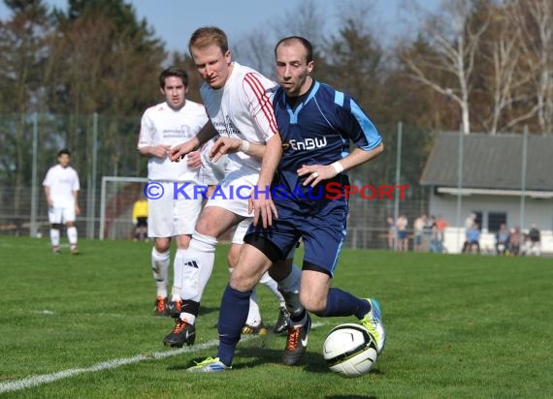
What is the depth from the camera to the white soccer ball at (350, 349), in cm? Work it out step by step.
Edge pixels: (322, 350), (377, 350)
True size parallel to the image plane ≈ 30.6 cm
Size in pixels = 377 − 322 = 55 px
Focal length ≈ 2050 px
Depth = focal length × true size ÷ size in pixels = 2050 × 30.6 ÷ 55 = 1140.5 cm
